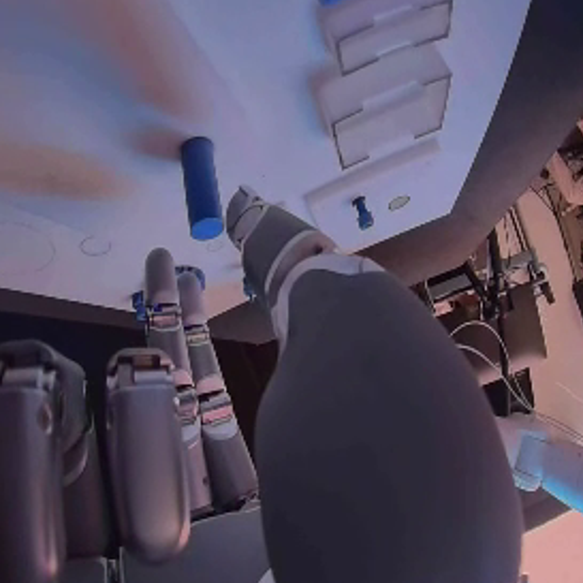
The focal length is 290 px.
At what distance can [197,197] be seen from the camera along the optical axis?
0.400ft

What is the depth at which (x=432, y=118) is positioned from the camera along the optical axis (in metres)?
0.15

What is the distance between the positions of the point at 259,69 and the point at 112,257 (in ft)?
0.53

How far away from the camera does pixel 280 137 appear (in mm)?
163

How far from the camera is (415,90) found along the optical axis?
130 mm

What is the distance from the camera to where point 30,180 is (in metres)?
0.11

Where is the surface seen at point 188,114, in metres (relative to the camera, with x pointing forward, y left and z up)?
(0.128, 0.048, 0.071)

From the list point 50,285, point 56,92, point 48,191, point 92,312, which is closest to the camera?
point 56,92

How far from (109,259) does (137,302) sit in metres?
0.07

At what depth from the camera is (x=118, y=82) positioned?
98 millimetres

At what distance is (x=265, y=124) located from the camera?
15.1 cm

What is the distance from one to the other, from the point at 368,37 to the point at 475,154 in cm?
18.9

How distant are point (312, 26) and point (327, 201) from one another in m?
0.12

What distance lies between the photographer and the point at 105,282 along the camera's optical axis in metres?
0.23

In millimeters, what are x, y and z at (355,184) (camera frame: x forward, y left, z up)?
(217, -50, 66)

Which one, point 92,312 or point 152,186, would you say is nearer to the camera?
point 152,186

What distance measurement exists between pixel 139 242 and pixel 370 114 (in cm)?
17.2

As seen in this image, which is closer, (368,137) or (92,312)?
(368,137)

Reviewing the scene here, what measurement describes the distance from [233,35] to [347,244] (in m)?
0.24

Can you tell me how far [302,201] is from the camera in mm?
228

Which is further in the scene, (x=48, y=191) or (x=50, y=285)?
(x=50, y=285)

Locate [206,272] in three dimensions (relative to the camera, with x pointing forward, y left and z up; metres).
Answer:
(0.282, 0.086, 0.017)

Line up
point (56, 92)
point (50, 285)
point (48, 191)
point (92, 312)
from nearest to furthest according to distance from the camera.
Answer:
point (56, 92) < point (48, 191) < point (50, 285) < point (92, 312)
